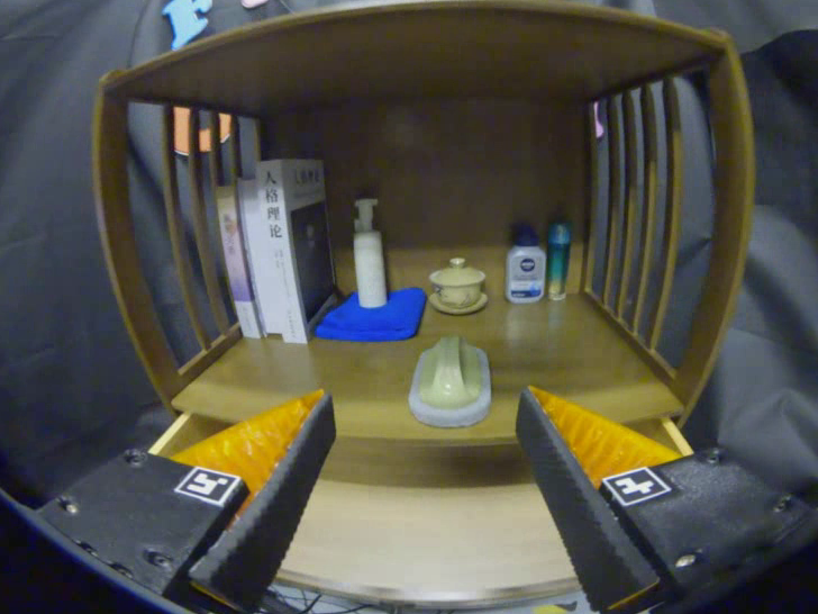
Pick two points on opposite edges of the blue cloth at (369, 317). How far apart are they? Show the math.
Physical size ≈ 14.7 cm
Endpoints: (320, 322), (422, 312)
Size in pixels = √((422 − 320)² + (322 − 312)²) = 102 px
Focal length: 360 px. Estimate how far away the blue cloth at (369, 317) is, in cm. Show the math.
Depth = focal length × physical size / size in pixels = 360 × 14.7 / 102 = 51.9 cm
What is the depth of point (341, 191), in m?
0.580
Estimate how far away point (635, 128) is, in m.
0.382
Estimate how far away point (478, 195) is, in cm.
57.8
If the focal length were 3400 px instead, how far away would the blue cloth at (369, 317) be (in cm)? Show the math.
Depth = focal length × physical size / size in pixels = 3400 × 14.7 / 102 = 490.0 cm
